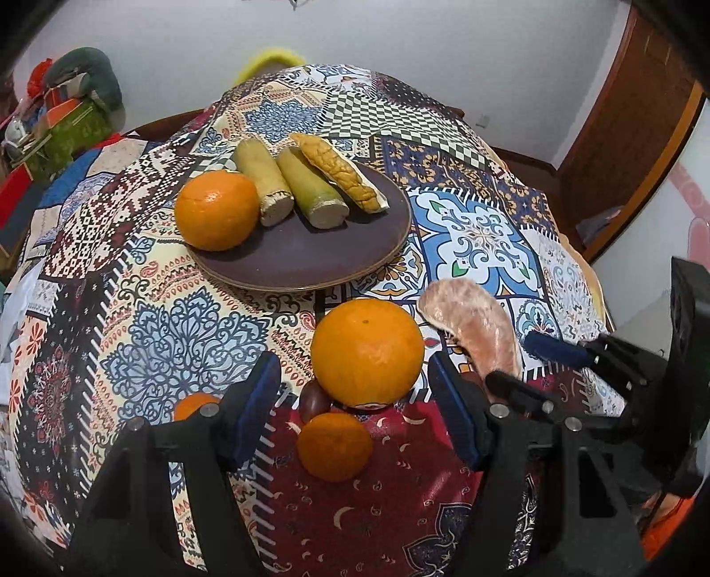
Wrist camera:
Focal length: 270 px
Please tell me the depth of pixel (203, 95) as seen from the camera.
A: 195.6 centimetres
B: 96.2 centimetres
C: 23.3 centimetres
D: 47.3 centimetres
B

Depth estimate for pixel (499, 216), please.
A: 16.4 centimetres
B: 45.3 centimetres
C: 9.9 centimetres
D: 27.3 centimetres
D

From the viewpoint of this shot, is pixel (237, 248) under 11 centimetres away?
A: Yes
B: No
B

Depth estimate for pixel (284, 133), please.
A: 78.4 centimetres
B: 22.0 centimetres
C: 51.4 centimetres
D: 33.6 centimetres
D

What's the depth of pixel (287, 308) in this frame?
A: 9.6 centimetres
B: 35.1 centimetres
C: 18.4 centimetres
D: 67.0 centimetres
C

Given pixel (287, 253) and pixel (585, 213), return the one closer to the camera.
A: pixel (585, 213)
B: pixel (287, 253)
B

